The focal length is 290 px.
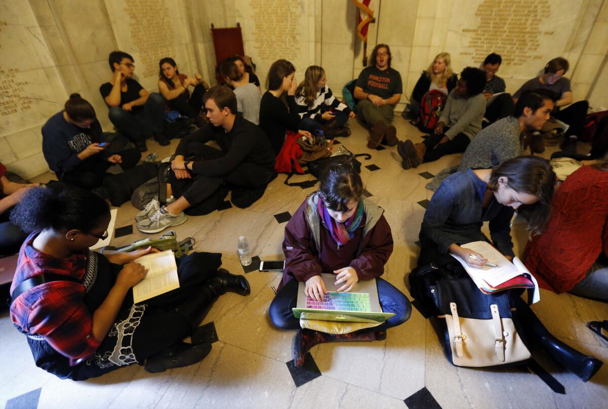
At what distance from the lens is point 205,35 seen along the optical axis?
214 inches

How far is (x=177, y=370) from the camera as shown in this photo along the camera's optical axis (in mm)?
1566

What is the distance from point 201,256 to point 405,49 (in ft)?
15.3

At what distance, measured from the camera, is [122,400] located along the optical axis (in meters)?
1.44

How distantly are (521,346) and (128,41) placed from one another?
552 centimetres

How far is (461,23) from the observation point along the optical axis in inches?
176

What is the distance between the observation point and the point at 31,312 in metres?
1.10

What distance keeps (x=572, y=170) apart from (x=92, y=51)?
5642 millimetres

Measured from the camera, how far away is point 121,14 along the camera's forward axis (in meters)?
4.04

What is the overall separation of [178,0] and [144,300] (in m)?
5.31

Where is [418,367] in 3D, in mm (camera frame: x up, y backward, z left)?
(-884, -1576, -625)

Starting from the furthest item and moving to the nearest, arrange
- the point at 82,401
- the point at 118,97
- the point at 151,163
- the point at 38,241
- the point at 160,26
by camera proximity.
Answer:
the point at 160,26 → the point at 118,97 → the point at 151,163 → the point at 82,401 → the point at 38,241

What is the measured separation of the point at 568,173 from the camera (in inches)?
107

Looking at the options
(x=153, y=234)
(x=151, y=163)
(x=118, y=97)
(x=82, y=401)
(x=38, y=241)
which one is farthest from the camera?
(x=118, y=97)

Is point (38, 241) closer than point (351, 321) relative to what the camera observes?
Yes

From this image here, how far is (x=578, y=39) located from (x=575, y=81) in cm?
57

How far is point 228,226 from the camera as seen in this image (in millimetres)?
2596

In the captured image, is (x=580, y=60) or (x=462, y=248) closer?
(x=462, y=248)

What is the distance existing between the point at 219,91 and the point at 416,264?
83.7 inches

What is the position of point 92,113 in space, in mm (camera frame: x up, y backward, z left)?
(821, -2615, 1910)

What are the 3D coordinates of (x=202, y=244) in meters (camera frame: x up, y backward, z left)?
(-0.33, -2.38, 0.84)

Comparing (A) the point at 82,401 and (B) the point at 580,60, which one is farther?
(B) the point at 580,60

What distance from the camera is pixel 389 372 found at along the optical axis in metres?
1.56
